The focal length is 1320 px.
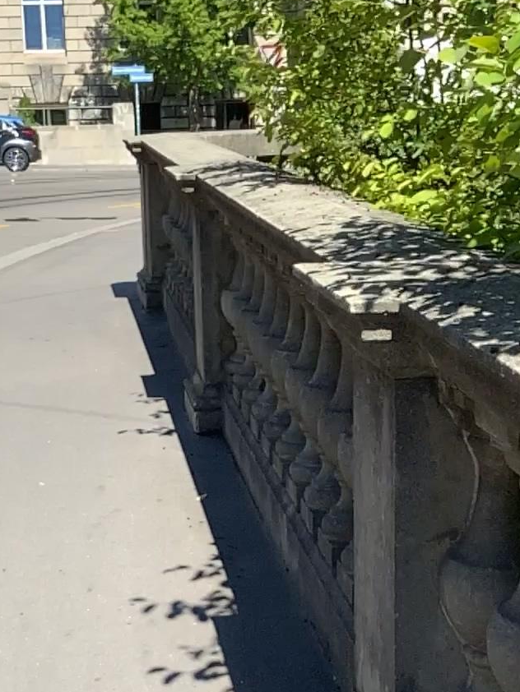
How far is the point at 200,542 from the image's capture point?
13.8ft

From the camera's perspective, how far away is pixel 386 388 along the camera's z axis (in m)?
2.34

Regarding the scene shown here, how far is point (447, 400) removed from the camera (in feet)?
7.35

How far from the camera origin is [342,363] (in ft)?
8.85

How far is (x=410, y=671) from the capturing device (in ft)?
7.70

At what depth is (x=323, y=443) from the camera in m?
3.34

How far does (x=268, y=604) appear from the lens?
12.0 ft
